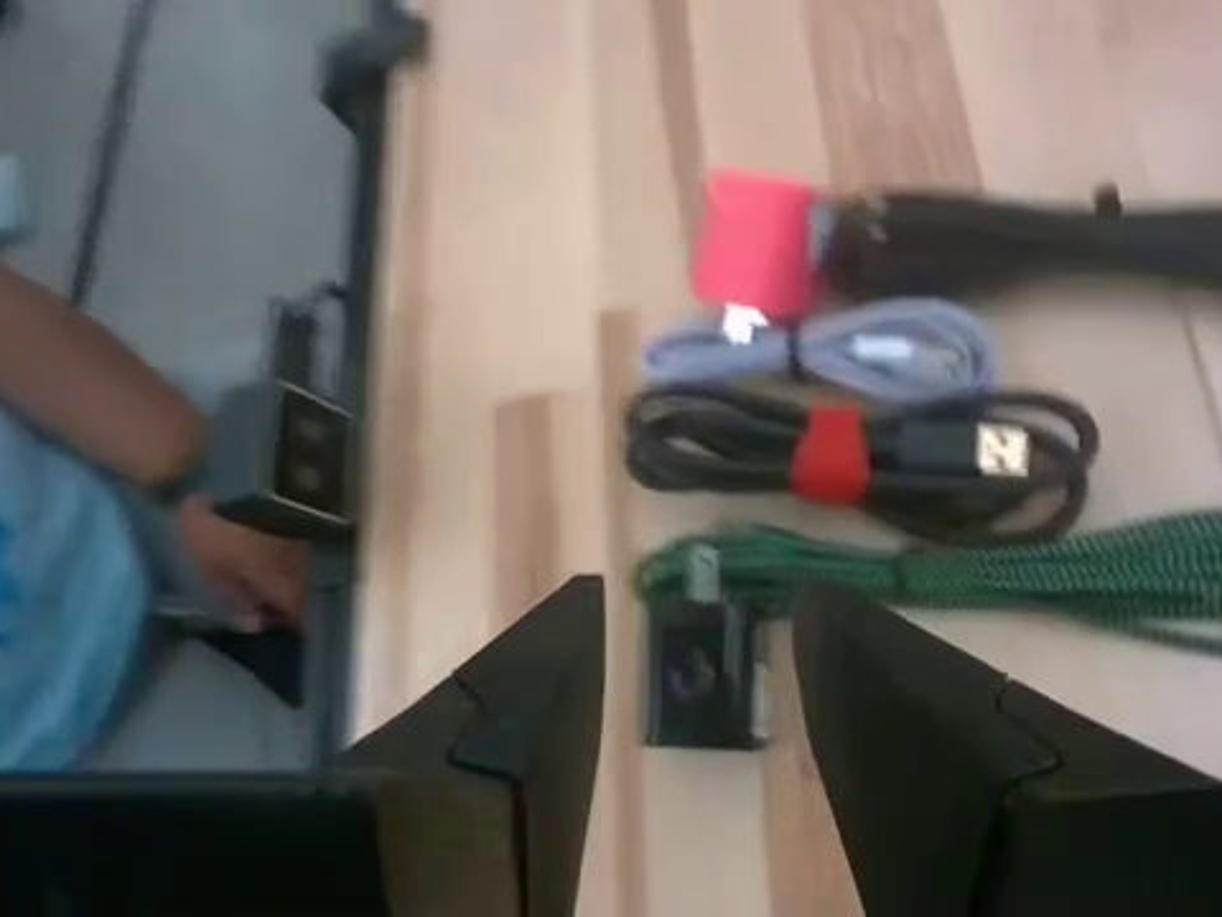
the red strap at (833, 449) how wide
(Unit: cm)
I'd put it at 1.9 cm.
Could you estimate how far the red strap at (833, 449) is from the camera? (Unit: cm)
22.7 cm.
